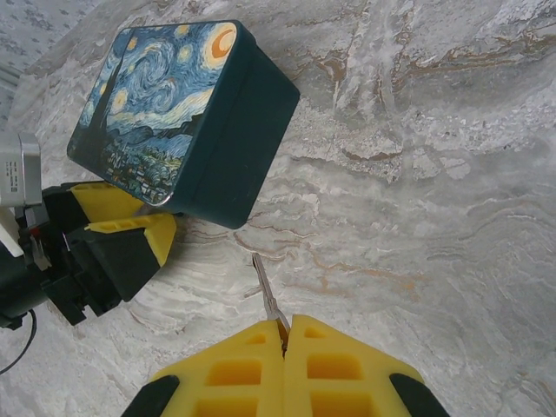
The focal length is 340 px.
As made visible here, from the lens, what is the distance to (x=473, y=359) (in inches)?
6.32

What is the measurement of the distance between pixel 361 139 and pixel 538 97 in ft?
0.313

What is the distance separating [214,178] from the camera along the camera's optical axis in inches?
8.78

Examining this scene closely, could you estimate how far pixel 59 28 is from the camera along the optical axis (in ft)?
2.165

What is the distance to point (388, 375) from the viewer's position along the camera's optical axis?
0.063 metres

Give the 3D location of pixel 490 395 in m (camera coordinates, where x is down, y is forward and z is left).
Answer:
(0.086, 0.154, -0.097)

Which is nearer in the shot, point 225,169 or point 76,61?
point 225,169

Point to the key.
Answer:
(267, 296)

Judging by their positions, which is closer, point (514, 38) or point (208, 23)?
point (514, 38)

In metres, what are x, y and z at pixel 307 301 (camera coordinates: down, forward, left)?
(0.059, 0.217, -0.018)

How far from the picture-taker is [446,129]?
0.196 meters

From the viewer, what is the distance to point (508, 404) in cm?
14.9

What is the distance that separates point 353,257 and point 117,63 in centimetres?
25.1

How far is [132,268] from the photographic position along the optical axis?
0.242 m

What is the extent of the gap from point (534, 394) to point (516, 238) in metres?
0.069

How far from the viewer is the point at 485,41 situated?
0.197 meters

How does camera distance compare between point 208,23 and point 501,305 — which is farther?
point 208,23

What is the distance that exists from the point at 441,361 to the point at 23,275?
26.6 cm
